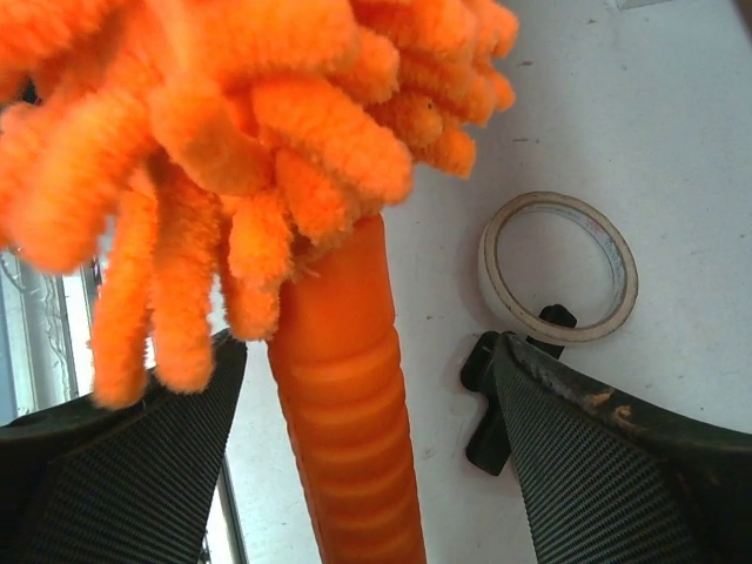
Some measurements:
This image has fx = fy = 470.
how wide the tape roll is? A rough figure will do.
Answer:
0.09 meters
